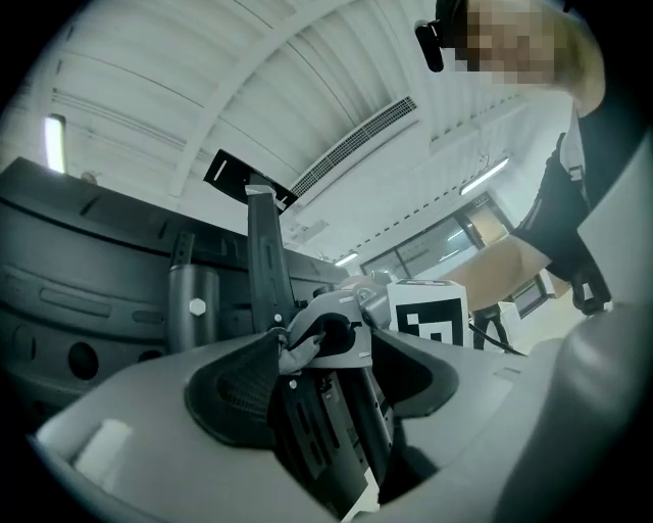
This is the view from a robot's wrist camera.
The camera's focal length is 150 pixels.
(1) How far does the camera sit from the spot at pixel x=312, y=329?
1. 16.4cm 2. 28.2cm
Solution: 1.
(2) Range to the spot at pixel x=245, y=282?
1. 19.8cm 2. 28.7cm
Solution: 2.
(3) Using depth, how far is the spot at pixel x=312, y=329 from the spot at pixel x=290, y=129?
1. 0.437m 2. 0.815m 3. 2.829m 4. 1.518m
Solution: 4.
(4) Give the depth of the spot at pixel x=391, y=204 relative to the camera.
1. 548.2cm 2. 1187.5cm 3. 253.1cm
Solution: 3.
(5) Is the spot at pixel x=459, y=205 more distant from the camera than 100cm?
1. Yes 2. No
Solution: 1.
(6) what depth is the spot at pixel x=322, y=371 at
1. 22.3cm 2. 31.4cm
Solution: 1.
